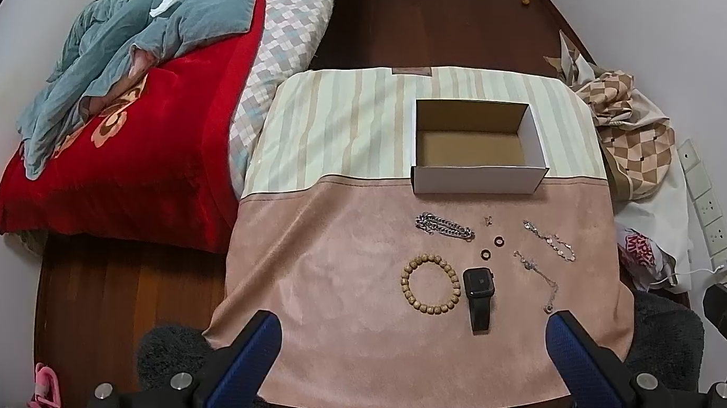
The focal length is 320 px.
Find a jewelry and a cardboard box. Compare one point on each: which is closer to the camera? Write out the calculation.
Jewelry: at (422, 259), depth ≈ 41.4 cm
Cardboard box: at (468, 145), depth ≈ 48.9 cm
Depths: 41.4 < 48.9
Closer: jewelry
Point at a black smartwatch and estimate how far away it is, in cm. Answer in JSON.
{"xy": [477, 280], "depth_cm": 36.0}
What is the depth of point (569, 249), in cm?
41.9
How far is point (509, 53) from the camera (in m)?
1.273
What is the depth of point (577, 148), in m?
0.490
